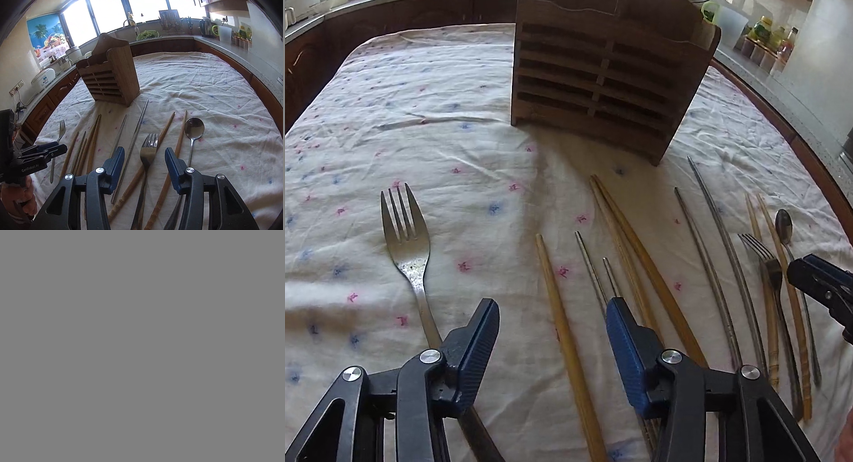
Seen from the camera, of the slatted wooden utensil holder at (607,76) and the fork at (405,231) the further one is the slatted wooden utensil holder.
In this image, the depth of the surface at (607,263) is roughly 0.17 metres.
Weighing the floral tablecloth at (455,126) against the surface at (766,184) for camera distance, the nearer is the floral tablecloth at (455,126).
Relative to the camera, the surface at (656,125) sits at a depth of 0.22 metres.
